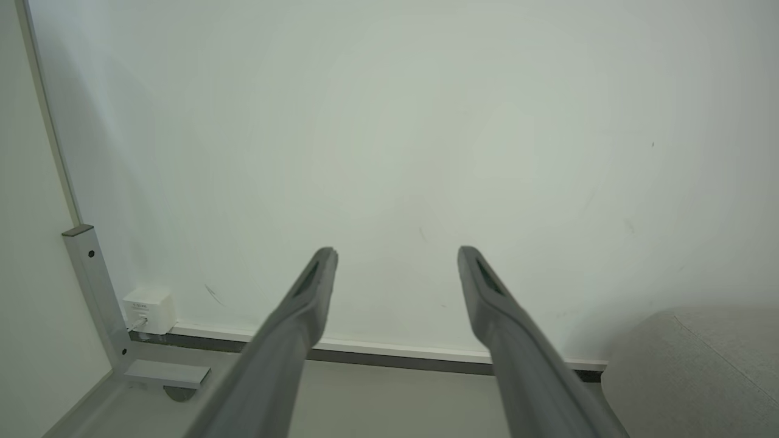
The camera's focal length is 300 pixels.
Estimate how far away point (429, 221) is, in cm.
61.2
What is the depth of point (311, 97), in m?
0.532
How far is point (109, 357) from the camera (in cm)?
56.2
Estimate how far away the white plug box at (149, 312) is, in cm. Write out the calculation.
Real size ≈ 10.9 cm
Edge pixels: (145, 288), (154, 333)
Size in the image = √((154 − 145)² + (333 − 288)²) = 46 px
Depth = focal length × real size ÷ size in the image = 300 × 10.9 ÷ 46 = 71.1 cm
